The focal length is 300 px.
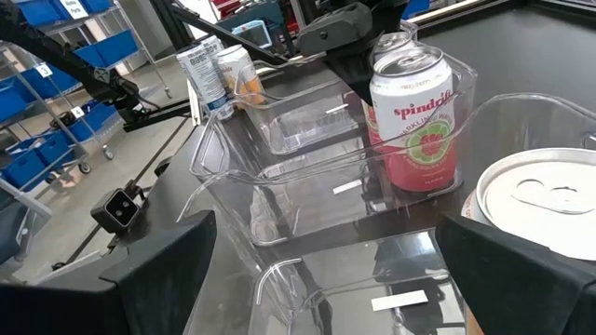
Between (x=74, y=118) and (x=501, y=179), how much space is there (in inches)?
132.80

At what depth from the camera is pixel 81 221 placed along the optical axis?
6.716 ft

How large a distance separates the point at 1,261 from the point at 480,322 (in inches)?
67.56

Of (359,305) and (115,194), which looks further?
(115,194)

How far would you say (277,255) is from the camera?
0.297 m

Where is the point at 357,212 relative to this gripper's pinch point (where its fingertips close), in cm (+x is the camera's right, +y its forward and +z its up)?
(4.9, 19.8, -2.5)

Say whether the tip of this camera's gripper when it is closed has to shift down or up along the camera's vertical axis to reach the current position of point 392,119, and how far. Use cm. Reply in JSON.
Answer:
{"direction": "up", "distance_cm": 6.1}

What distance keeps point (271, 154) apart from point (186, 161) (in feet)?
0.587

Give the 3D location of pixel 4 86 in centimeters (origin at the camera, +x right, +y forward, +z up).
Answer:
(-249.3, 252.5, 70.8)

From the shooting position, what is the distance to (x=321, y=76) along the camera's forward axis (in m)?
0.644

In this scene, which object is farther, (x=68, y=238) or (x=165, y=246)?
(x=68, y=238)

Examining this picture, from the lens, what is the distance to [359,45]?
0.857ft

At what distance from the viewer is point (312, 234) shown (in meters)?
0.305

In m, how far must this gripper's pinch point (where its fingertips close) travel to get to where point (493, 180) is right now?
0.071

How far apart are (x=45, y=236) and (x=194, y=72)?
222.1cm

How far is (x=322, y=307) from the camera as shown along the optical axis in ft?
0.785

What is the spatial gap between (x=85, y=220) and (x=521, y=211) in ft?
8.191

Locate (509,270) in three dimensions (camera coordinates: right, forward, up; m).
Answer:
(0.052, 0.074, -0.025)

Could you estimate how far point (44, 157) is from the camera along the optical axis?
8.202 feet

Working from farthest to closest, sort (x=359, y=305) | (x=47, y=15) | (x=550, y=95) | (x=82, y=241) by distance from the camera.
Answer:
(x=47, y=15), (x=82, y=241), (x=550, y=95), (x=359, y=305)

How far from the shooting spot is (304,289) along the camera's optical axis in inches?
10.14

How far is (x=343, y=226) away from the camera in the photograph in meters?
0.298

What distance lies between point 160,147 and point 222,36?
2.270m

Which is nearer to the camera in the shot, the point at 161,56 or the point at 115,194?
the point at 115,194

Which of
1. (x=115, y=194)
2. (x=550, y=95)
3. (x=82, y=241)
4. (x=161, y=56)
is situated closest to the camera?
(x=550, y=95)

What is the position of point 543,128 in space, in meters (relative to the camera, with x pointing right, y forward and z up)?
(0.165, 0.201, 0.028)

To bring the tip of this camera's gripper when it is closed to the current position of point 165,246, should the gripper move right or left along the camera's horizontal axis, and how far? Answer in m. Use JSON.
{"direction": "left", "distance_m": 0.044}
